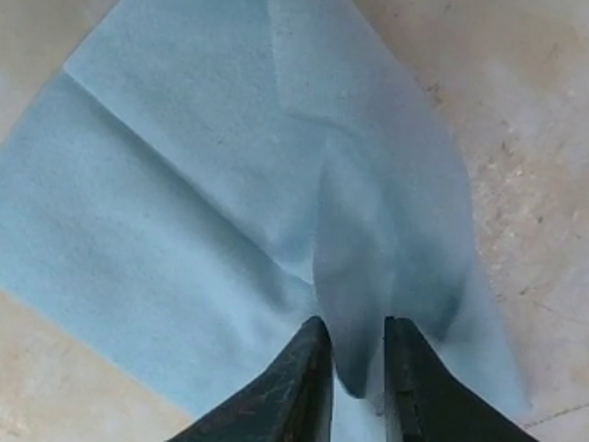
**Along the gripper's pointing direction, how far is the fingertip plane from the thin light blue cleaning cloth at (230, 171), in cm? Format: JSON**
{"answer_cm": 2.8}

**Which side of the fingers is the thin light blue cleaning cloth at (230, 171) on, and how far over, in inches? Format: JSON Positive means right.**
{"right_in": -1.1}

